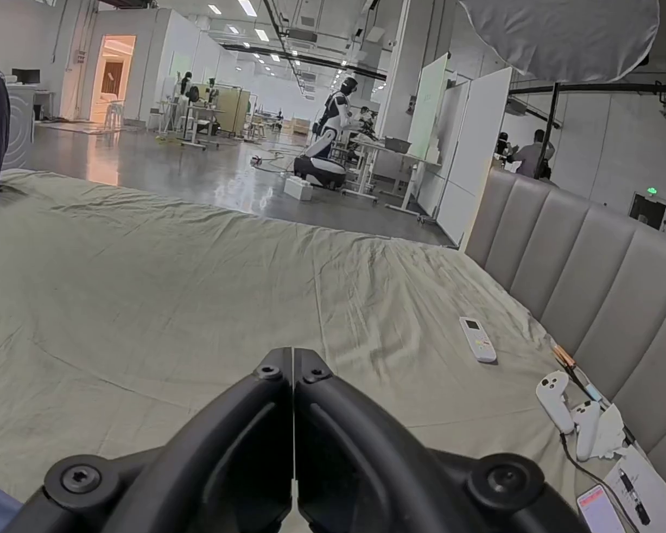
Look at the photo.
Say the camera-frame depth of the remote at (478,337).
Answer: The distance from the camera to the remote at (478,337) is 61.3 cm.
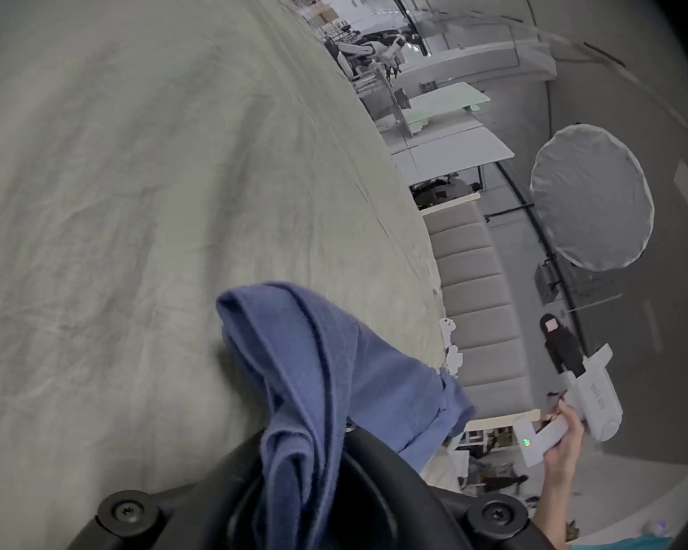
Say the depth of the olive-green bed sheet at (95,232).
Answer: The distance from the camera to the olive-green bed sheet at (95,232) is 4.7 cm.
